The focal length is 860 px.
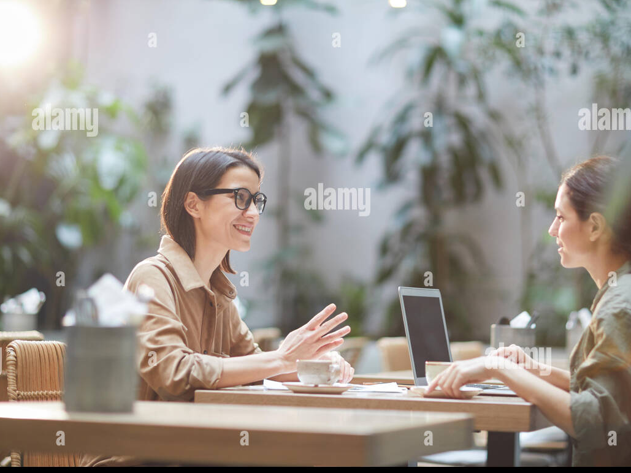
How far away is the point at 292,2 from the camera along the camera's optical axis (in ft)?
21.9

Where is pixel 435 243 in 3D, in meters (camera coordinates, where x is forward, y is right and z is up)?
(6.46, 0.90, -0.05)

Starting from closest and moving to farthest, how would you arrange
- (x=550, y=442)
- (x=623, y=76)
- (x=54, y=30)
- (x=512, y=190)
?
(x=550, y=442)
(x=623, y=76)
(x=512, y=190)
(x=54, y=30)

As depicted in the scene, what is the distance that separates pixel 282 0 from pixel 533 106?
2075 mm

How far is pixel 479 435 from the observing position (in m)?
3.85

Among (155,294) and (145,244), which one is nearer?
(155,294)

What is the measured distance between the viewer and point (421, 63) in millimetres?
6330

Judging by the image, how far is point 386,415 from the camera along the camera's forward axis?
4.71 ft

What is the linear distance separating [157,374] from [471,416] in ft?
2.46

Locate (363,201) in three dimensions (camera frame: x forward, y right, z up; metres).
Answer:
(7.51, 0.42, 0.30)

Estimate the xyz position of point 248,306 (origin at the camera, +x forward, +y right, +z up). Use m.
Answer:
(6.93, -0.53, -0.56)

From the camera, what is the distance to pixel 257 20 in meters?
7.92

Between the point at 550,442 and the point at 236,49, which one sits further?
the point at 236,49

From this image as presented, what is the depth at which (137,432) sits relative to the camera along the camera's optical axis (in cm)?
128

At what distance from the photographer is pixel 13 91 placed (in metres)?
7.40

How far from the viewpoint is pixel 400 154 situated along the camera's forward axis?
6.52 metres

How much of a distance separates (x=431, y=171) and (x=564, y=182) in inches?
167

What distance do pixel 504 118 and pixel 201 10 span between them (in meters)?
3.11

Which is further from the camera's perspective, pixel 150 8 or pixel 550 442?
pixel 150 8

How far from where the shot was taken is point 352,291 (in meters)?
7.05

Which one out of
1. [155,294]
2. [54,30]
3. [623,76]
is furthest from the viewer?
[54,30]

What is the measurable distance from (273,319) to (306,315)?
43 centimetres

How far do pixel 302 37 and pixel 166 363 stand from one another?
250 inches
